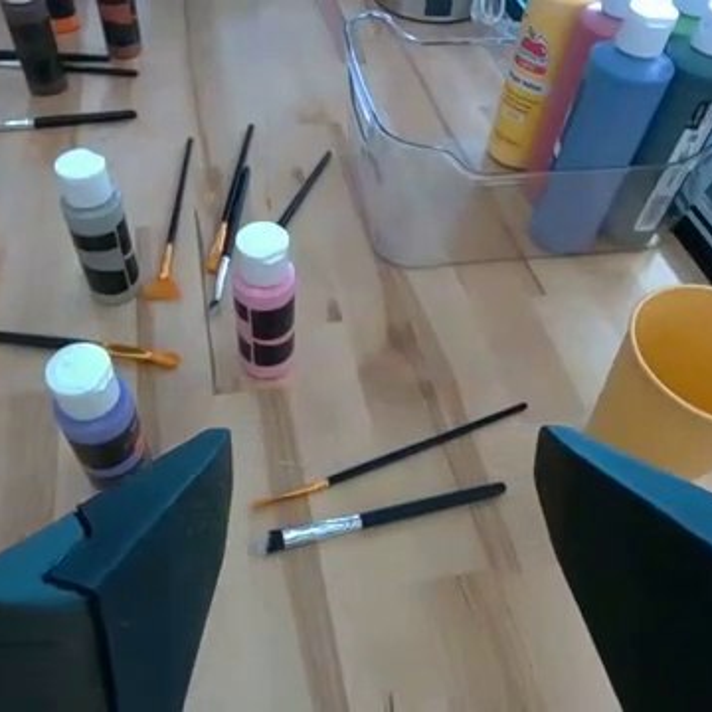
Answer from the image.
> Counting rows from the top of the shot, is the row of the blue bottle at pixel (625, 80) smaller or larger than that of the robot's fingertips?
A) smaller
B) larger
A)
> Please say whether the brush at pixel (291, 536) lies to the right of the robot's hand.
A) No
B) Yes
A)
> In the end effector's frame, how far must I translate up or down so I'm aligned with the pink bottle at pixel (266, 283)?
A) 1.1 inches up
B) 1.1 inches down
B)
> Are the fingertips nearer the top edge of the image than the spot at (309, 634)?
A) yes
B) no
A)
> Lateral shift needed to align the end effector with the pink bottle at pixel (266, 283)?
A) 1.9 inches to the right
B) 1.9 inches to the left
B)
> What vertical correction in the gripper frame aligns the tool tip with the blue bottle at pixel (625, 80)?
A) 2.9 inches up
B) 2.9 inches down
A)
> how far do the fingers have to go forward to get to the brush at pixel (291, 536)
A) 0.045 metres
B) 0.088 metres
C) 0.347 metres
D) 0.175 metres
D)
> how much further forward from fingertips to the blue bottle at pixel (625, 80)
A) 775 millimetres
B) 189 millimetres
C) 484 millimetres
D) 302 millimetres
D)
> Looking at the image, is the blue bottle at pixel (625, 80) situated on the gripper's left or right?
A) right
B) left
A)
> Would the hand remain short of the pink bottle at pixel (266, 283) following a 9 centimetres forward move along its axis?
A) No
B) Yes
B)
